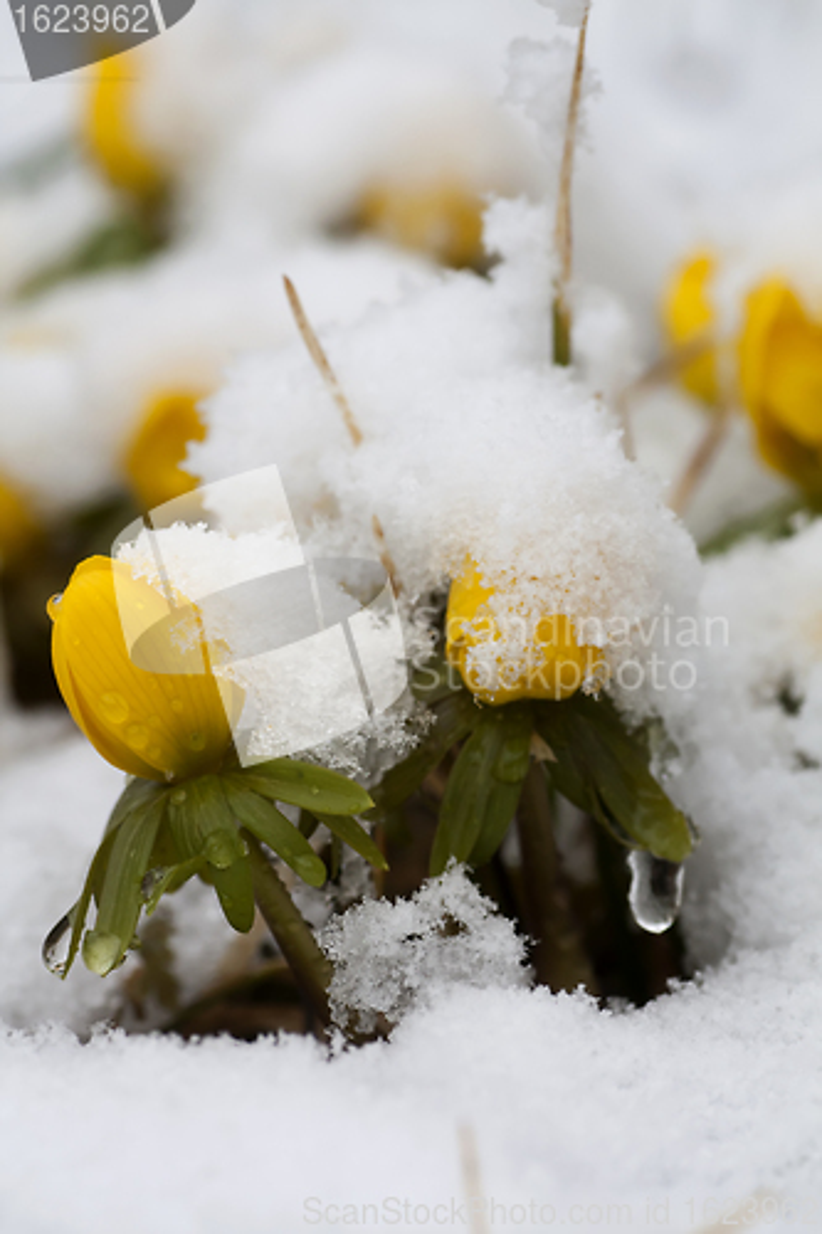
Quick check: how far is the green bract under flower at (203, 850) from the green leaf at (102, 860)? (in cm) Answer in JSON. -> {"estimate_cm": 1.1}
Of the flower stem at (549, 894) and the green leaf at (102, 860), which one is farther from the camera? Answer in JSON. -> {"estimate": "flower stem"}
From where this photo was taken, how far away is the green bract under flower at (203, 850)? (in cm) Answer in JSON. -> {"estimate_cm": 12.8}
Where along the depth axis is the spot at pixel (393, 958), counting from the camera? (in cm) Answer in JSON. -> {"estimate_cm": 13.7}
